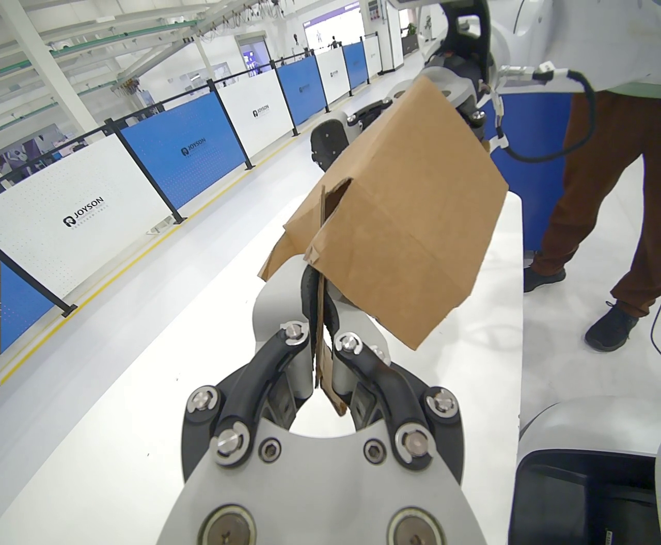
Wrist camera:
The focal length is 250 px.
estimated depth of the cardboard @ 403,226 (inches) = 4
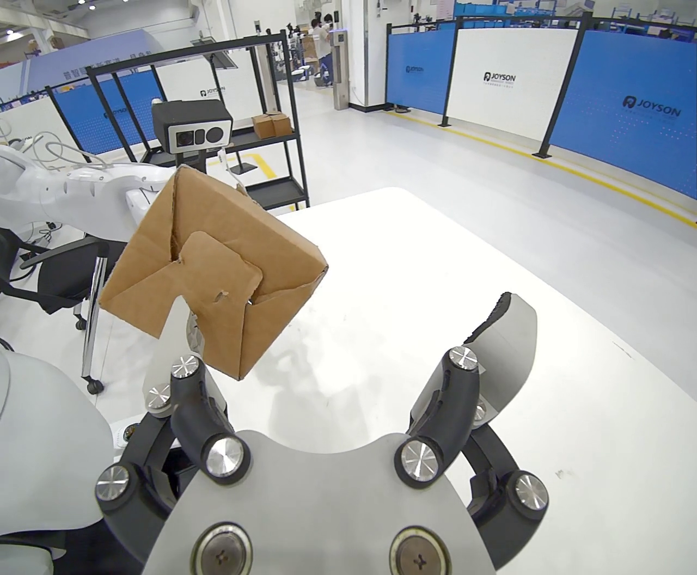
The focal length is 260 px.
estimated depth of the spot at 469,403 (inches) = 3
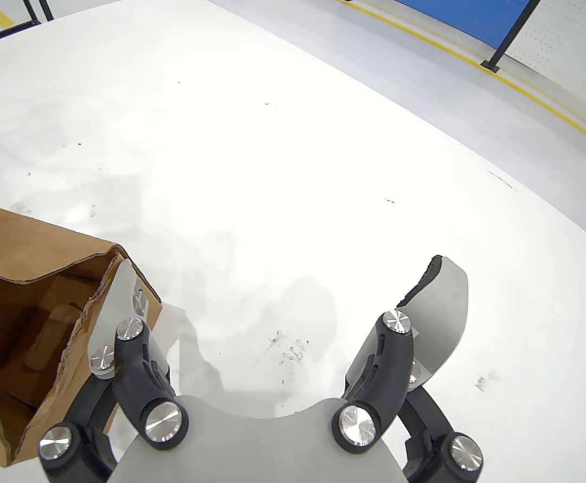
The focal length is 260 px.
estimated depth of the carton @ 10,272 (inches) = 4
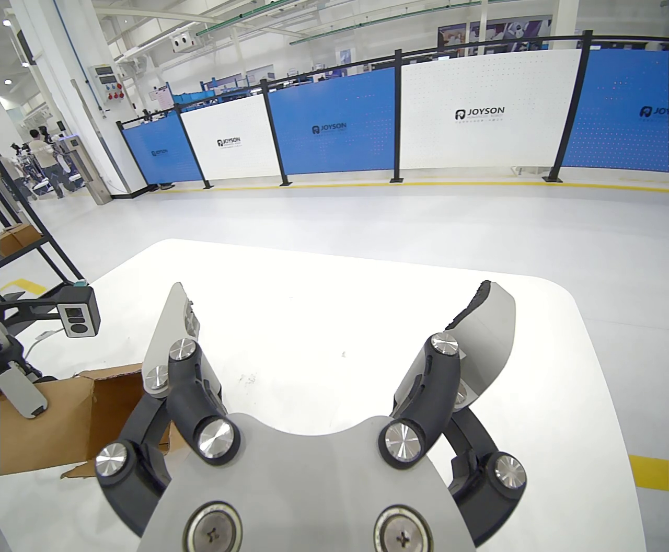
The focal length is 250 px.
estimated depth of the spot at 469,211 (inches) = 75
